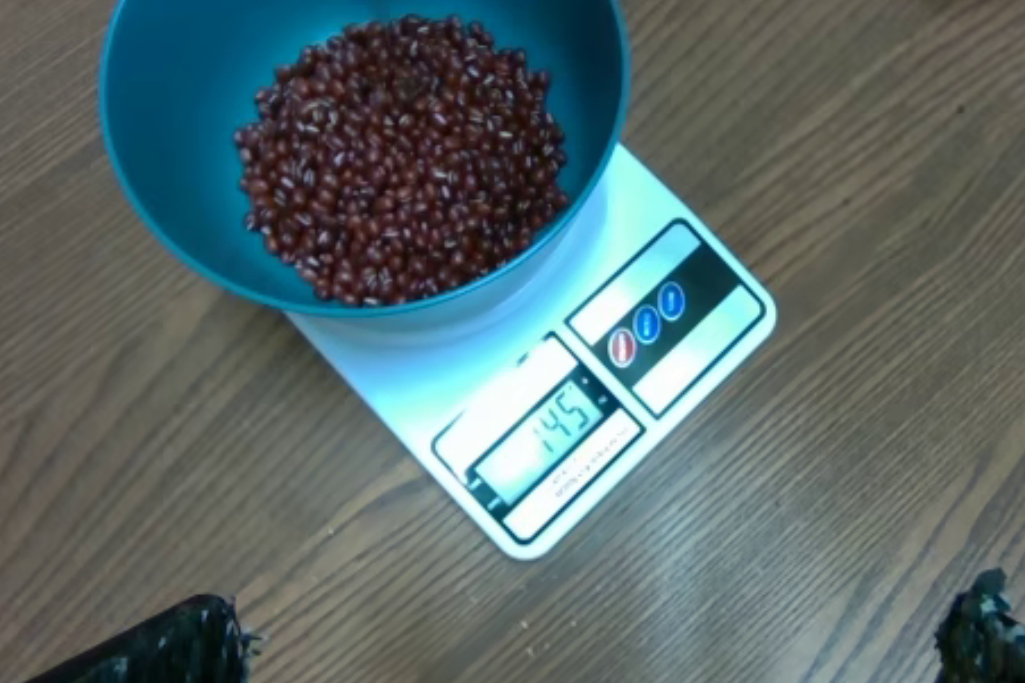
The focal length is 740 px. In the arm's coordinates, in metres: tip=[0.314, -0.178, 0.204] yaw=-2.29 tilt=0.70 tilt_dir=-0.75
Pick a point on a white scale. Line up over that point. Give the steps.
White scale: pixel (531, 398)
Where the gripper would land: (585, 585)
Error right in the picture ≈ -0.023 m
Error up in the picture ≈ 0.073 m
Picture right, in the arm's axes = (cos(yaw), sin(yaw)) = (cos(-2.29), sin(-2.29)) = (-0.659, -0.752)
Picture up, in the arm's axes = (-sin(yaw), cos(yaw)) = (0.752, -0.659)
Move = error right * picture right + error up * picture up = -0.023 * (-0.659, -0.752) + 0.073 * (0.752, -0.659) = (0.070, -0.031) m
Goal = tip + move = (0.314, -0.178) + (0.070, -0.031) = (0.384, -0.209) m
Distance to move = sqrt(0.070^2 + (-0.031)^2) = 0.077 m
Lined up to begin with (within 0.02 m)? 0.077 >= 0.02, so no
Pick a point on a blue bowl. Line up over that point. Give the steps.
Blue bowl: pixel (207, 23)
Where the gripper would land: (585, 585)
Error right in the picture ≈ -0.139 m
Error up in the picture ≈ 0.196 m
Picture right, in the arm's axes = (cos(yaw), sin(yaw)) = (cos(-2.29), sin(-2.29)) = (-0.659, -0.752)
Picture up, in the arm's axes = (-sin(yaw), cos(yaw)) = (0.752, -0.659)
Move = error right * picture right + error up * picture up = -0.139 * (-0.659, -0.752) + 0.196 * (0.752, -0.659) = (0.239, -0.025) m
Goal = tip + move = (0.314, -0.178) + (0.239, -0.025) = (0.553, -0.203) m
Distance to move = sqrt(0.239^2 + (-0.025)^2) = 0.240 m
Lined up to begin with (within 0.02 m)? 0.240 >= 0.02, so no
